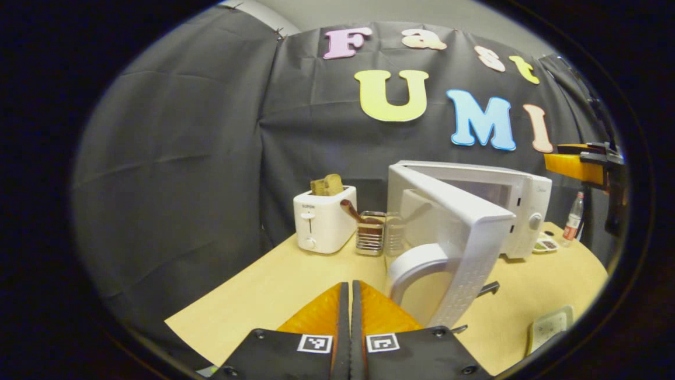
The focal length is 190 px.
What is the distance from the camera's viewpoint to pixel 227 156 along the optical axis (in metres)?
0.695

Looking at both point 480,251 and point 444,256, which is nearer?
point 480,251

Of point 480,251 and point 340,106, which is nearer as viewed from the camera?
point 480,251

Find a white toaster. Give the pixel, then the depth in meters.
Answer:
(323, 219), 0.470 meters

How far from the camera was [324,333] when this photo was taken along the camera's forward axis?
68 millimetres

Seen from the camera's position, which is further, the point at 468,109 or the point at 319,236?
the point at 468,109

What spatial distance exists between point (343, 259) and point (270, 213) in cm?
61.5

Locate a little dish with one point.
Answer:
[543,244]

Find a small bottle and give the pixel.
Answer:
(572, 223)

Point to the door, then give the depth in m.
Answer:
(460,237), 0.099 m

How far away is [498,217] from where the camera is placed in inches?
3.30

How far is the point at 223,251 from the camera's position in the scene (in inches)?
25.93

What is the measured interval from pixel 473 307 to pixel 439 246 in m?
0.281

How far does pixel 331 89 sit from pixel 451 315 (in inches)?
37.93

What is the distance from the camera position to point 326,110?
31.29 inches

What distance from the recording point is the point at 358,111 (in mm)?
766

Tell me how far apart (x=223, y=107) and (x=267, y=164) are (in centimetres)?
39.9

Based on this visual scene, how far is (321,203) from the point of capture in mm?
465

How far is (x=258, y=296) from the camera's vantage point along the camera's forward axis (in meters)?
0.300

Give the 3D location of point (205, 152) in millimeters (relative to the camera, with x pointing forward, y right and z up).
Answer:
(594, -523, 175)

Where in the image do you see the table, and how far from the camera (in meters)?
(255,290), 0.321 meters

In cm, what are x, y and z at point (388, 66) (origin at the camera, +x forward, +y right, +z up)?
(71.0, 23.3, 69.8)

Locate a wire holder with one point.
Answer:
(371, 234)
